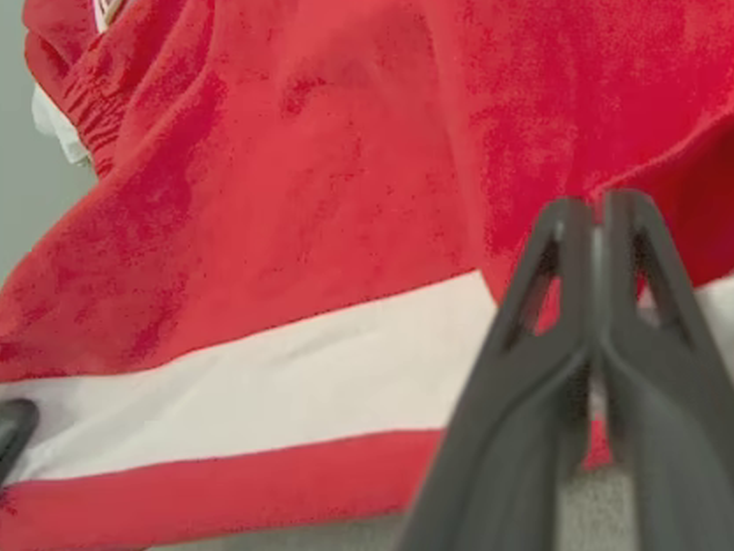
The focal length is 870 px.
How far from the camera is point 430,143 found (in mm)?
190

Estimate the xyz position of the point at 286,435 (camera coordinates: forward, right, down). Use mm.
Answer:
(211, -17, 35)

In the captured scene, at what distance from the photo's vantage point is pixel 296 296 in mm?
226

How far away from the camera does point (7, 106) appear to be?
1.002m

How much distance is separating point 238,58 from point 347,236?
0.061m

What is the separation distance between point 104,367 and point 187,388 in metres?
0.031

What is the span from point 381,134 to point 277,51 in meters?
0.043

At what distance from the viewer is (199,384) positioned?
23.8 centimetres

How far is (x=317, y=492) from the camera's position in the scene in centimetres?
20.4

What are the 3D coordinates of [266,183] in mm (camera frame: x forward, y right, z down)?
(235, -25, -24)

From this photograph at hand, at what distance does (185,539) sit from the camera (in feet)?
0.751

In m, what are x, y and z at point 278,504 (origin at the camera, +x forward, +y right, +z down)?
(0.211, -0.018, 0.050)

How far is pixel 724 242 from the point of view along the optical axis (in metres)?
0.127

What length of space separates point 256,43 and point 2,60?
2.851 ft

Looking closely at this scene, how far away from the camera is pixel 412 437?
186 mm

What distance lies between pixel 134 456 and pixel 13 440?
41mm

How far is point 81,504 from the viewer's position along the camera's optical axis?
243mm

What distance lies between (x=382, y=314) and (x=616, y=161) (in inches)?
3.36
